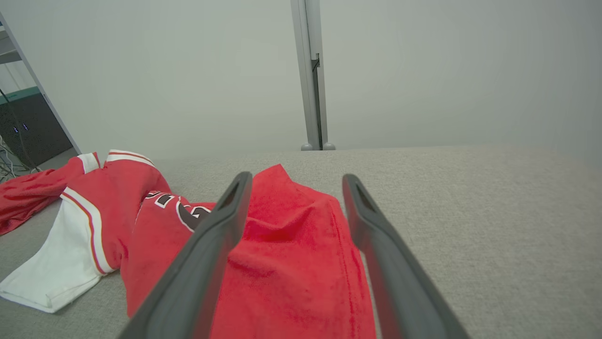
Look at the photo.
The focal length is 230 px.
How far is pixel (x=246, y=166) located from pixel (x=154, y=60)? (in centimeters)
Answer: approx. 54.3 cm
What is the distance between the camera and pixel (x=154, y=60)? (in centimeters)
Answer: approx. 67.0 cm
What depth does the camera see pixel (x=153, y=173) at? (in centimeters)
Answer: approx. 29.1 cm
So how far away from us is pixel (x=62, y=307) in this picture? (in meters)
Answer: approx. 0.199 m
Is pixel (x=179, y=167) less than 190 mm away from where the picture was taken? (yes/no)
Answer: no
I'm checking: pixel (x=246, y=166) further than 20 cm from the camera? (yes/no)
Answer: yes
